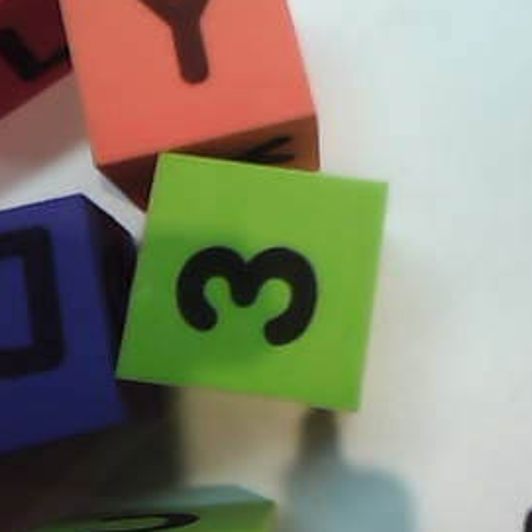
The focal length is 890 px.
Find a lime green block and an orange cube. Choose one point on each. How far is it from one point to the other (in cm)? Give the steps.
Lime green block: pixel (260, 256), depth: about 19.1 cm
Orange cube: pixel (185, 53), depth: about 20.2 cm
Difference across the image: about 4.8 cm
Depth difference = 20.2 - 19.1 = 1.1 cm
Distance = sqrt(difference across the image^2 + depth difference^2) = sqrt(4.8^2 + 1.1^2) = 4.9 cm
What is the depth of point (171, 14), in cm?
20.4
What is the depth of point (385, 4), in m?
0.258
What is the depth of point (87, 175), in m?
0.248
